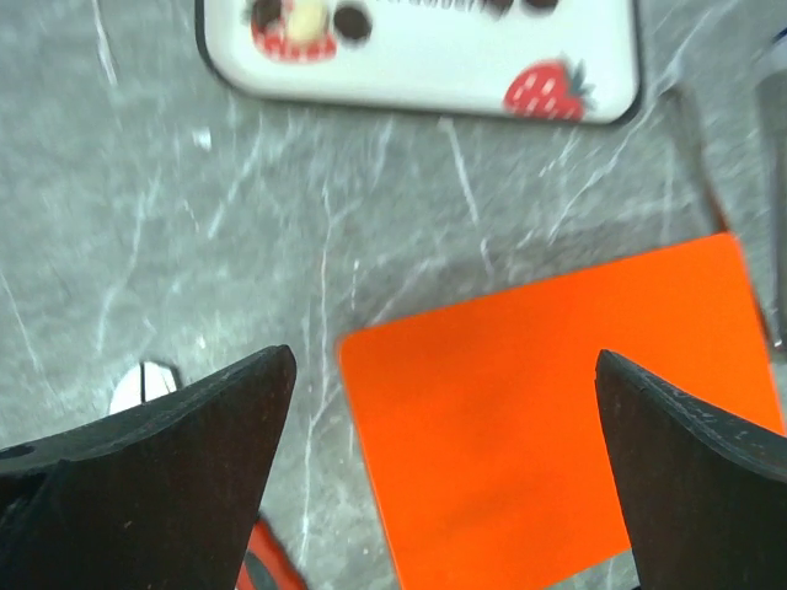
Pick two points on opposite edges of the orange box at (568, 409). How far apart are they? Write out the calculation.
Physical size ≈ 19.8 cm
Endpoints: (534, 283), (609, 557)
Size in pixels = √((609 − 534)² + (557 − 283)²) = 284 px
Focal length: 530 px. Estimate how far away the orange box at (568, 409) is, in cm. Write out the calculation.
Distance = focal length × physical size ÷ size in pixels = 530 × 19.8 ÷ 284 = 37.0 cm
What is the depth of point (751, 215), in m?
0.509
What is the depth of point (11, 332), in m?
0.330
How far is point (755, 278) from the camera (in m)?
0.505
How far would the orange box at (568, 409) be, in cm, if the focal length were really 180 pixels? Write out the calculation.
Distance = focal length × physical size ÷ size in pixels = 180 × 19.8 ÷ 284 = 12.5 cm
